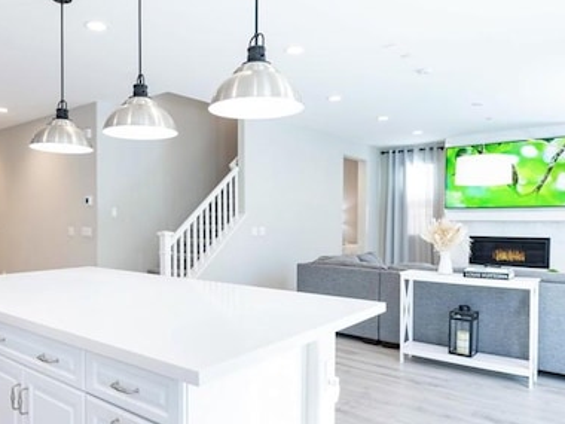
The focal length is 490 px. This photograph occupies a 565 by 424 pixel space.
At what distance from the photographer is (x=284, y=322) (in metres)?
1.75

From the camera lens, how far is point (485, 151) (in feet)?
27.7

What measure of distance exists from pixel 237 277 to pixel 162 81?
8.26 feet

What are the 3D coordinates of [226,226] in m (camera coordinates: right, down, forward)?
(-0.71, 0.19, 6.07)

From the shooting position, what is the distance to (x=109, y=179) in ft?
18.8

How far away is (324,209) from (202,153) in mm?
2118

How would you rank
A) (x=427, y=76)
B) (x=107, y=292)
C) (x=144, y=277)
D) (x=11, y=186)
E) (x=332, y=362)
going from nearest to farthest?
(x=332, y=362), (x=107, y=292), (x=144, y=277), (x=427, y=76), (x=11, y=186)

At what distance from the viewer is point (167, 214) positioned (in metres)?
6.68

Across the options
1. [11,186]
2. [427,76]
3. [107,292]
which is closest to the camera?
[107,292]

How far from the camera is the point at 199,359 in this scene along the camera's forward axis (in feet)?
4.16

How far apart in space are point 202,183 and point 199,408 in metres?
6.25

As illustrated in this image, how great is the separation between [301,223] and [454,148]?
3.12 metres

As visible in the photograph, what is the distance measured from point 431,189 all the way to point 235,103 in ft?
26.3

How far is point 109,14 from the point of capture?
333cm

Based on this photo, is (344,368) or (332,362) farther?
(344,368)

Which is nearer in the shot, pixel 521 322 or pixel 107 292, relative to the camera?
pixel 107 292

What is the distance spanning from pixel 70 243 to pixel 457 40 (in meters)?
4.74

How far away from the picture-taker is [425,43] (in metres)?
4.28

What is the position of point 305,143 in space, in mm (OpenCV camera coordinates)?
(304, -1002, 7519)

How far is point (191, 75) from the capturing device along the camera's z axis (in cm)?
481

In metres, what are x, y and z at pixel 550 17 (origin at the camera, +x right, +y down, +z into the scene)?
(1.83, -1.34, 3.85)

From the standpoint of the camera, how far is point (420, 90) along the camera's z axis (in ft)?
18.8

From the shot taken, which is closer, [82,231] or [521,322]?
[521,322]
